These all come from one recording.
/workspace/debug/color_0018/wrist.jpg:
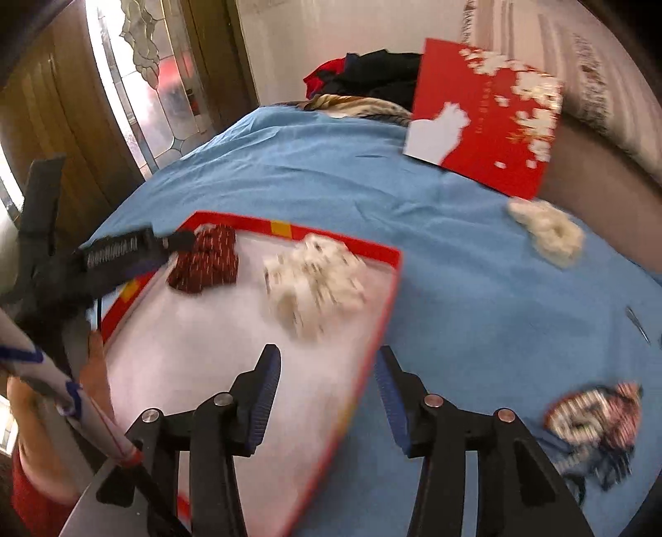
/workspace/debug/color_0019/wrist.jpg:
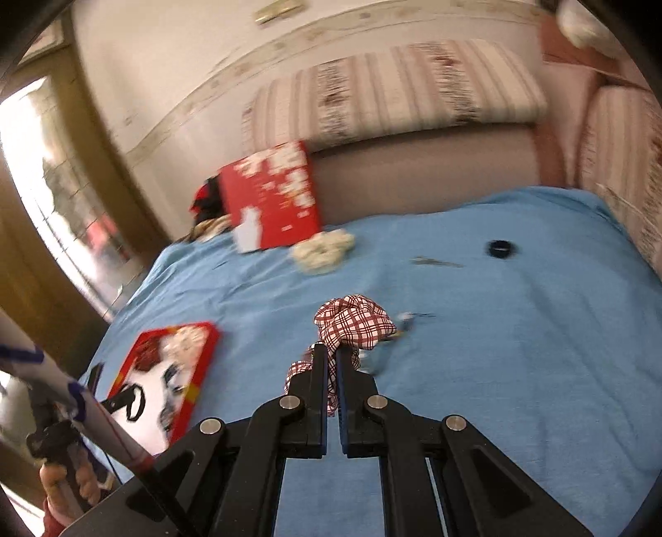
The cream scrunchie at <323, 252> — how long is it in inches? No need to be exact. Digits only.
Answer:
5
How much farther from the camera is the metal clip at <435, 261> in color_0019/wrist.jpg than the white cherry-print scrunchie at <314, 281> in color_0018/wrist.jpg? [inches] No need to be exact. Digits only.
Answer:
8
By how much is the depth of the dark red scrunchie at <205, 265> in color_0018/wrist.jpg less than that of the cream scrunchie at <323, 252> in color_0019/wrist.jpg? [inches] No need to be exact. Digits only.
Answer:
10
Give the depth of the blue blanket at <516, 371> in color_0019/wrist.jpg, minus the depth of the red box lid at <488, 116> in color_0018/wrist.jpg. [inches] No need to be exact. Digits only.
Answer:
-2
